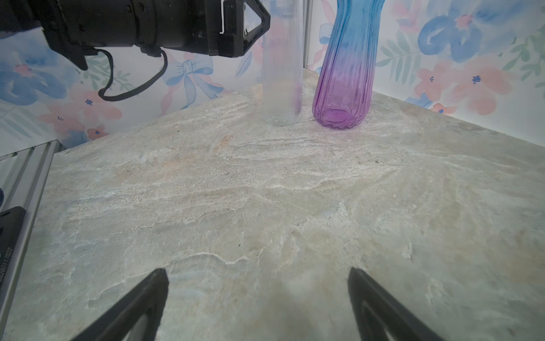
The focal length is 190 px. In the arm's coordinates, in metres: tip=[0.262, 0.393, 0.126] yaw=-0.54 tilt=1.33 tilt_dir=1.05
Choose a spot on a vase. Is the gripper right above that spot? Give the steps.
Vase: pixel (341, 103)
Going straight down, the gripper lands at: (264, 336)
Error right in the image ≈ 0.156 m
Error up in the image ≈ 0.302 m
Image right, in the arm's axes = (cos(yaw), sin(yaw)) = (cos(-0.54), sin(-0.54)) = (0.858, -0.514)
Image up, in the arm's axes = (-sin(yaw), cos(yaw)) = (0.514, 0.858)
Move = error right × image right + error up × image up = 0.156 × (0.858, -0.514) + 0.302 × (0.514, 0.858) = (0.289, 0.179) m
Target = tip + move = (0.262, 0.393) + (0.289, 0.179) = (0.551, 0.572) m
Distance to move = √(0.289² + 0.179²) = 0.340 m
Lined up (within 0.02 m)? 0.340 ≥ 0.02, so no
